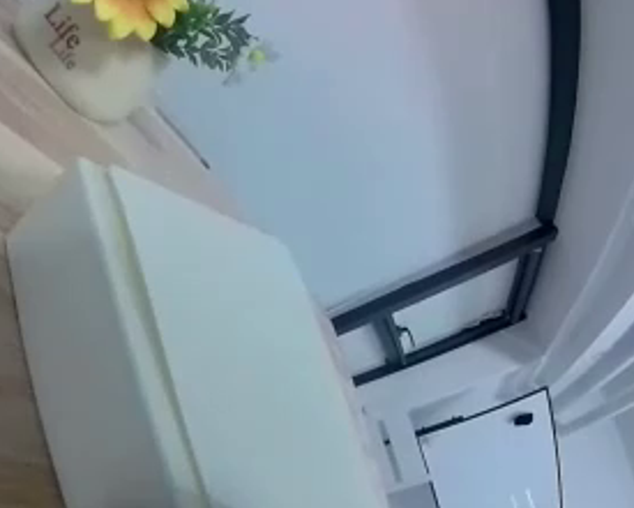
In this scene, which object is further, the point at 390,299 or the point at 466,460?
the point at 466,460

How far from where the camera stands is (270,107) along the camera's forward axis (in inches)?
34.36

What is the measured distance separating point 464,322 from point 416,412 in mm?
659

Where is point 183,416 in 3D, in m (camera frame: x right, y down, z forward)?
(-0.038, 0.048, 0.090)

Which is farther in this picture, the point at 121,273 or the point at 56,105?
the point at 56,105

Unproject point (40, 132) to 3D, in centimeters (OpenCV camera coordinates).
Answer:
(-16.1, -8.7, 17.2)

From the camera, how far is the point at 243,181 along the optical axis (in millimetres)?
998

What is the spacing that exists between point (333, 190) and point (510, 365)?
176.7cm

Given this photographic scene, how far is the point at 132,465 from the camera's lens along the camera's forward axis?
79 mm

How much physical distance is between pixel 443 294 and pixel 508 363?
0.805 metres

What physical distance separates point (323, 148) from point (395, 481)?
4.049 ft

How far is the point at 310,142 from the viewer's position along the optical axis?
985mm

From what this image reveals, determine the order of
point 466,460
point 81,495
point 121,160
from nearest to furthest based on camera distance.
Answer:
1. point 81,495
2. point 121,160
3. point 466,460

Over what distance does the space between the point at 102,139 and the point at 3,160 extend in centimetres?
12.2

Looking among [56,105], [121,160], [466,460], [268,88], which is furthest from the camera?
[466,460]

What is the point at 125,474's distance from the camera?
3.08 inches

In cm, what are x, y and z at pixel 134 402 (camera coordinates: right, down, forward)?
(-5.2, 4.3, 8.4)

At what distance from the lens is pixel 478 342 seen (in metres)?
2.254

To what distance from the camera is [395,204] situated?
4.169ft

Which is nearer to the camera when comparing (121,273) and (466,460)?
(121,273)

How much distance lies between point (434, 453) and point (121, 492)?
2440 millimetres

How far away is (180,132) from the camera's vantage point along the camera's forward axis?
494 millimetres

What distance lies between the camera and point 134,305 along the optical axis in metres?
0.097
